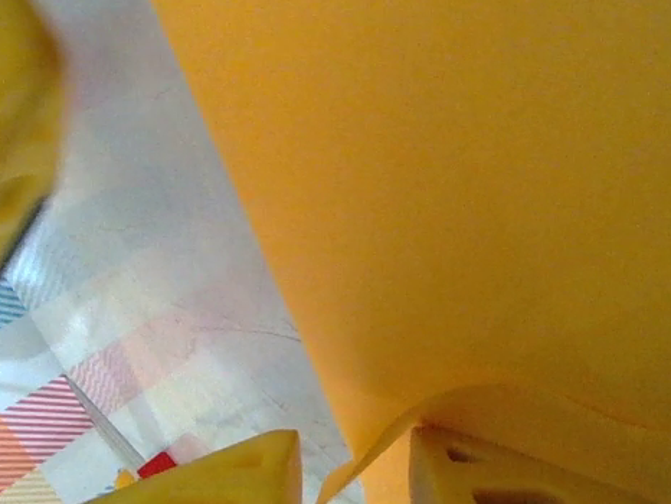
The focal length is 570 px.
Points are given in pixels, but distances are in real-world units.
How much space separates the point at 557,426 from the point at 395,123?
0.139 feet

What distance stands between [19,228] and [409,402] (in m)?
0.07

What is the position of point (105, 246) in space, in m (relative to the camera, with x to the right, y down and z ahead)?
(-0.079, -0.002, 0.195)

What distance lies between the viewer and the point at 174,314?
0.17m

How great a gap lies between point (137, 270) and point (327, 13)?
13.6 cm

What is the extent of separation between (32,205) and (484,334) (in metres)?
0.08

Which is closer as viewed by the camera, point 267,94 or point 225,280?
point 267,94

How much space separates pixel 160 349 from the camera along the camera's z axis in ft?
0.70

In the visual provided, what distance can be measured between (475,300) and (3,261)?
0.09 m

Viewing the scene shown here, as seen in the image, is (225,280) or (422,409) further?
(225,280)

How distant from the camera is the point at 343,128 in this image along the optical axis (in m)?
0.07

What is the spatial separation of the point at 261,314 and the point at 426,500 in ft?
0.19

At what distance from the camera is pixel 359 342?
0.316 ft

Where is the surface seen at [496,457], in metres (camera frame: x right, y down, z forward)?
(0.022, 0.028, 0.077)

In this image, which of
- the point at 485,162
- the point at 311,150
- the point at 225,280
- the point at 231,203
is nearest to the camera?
the point at 485,162

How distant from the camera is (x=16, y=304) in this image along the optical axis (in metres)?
0.62

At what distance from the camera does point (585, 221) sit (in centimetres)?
5.3

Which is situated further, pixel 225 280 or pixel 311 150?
pixel 225 280

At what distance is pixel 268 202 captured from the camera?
95mm

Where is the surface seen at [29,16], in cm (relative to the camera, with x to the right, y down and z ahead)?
(-3.8, -3.0, 7.1)

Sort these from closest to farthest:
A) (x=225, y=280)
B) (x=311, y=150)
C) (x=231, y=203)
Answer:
1. (x=311, y=150)
2. (x=231, y=203)
3. (x=225, y=280)

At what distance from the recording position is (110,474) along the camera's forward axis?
2.403 ft

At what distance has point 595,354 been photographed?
0.06 metres
